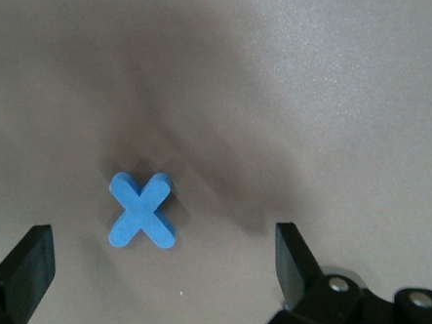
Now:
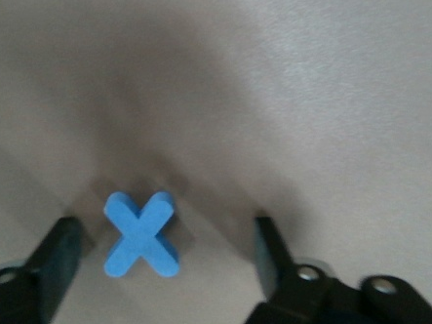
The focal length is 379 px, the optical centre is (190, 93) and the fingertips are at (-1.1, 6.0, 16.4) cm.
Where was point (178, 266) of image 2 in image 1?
[175, 240]
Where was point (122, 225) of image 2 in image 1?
[124, 202]
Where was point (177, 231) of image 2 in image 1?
[174, 208]
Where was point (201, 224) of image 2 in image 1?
[198, 202]
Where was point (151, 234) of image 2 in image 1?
[151, 210]
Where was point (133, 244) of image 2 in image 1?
[134, 218]
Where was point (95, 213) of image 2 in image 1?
[101, 189]
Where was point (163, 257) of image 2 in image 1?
[161, 230]
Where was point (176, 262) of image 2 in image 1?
[172, 235]
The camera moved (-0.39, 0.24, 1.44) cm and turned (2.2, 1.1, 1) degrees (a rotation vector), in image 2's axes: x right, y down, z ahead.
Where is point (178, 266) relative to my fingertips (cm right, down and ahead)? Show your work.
In image 1: (175, 240)
Lens distortion: small
Without the rotation = (175, 240) rotated by (-2.2, -1.1, -1) degrees = (170, 257)
Parallax in y = 257 - 266 = -9 px, too small to triangulate
Depth by eye ~ 14.6 cm
Right of the camera = (x - centre x) * depth / focal length = (178 - 190) * 14.6 / 379 = -0.5 cm
Down from the camera = (y - centre y) * depth / focal length = (266 - 93) * 14.6 / 379 = 6.7 cm
From the fingertips = (right, down, depth) - fingertips = (-0.5, 6.7, 14.6) - (-1.1, 6.0, 16.4) = (0.6, 0.7, -1.8) cm
Between the fingers? yes
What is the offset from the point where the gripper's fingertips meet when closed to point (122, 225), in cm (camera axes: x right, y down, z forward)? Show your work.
In image 1: (124, 202)
Lens distortion: small
Without the rotation = (124, 202) rotated by (-2.2, -1.1, -1) degrees = (118, 220)
Parallax in y = 220 - 225 = -5 px, too small to triangulate
Depth by eye ~ 14.4 cm
Right of the camera = (x - centre x) * depth / focal length = (122 - 190) * 14.4 / 379 = -2.6 cm
Down from the camera = (y - centre y) * depth / focal length = (225 - 93) * 14.4 / 379 = 5.0 cm
From the fingertips = (right, down, depth) - fingertips = (-2.6, 5.0, 14.4) - (-1.1, 6.0, 16.4) = (-1.5, -1.0, -2.0) cm
Between the fingers? maybe
